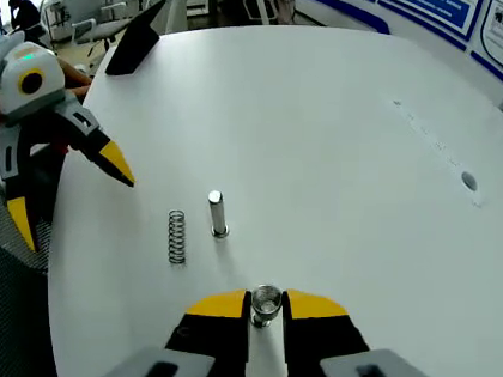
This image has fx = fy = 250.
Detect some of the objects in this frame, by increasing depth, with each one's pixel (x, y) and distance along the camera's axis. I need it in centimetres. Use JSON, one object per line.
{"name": "metal coil spring", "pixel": [176, 225], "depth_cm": 23.1}
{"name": "white plastic strip", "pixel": [461, 174], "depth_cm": 33.3}

